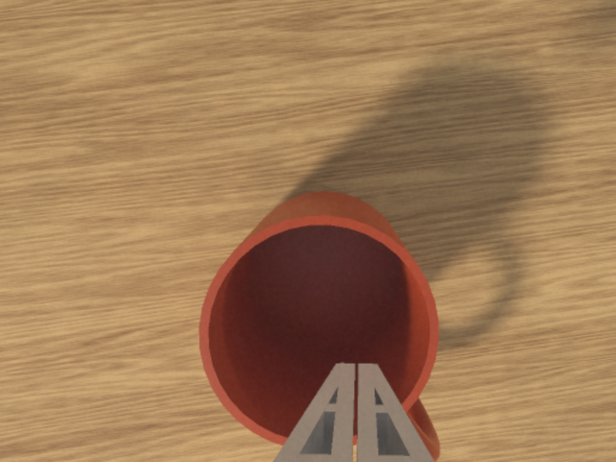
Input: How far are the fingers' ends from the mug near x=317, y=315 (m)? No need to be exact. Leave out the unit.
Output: 0.14
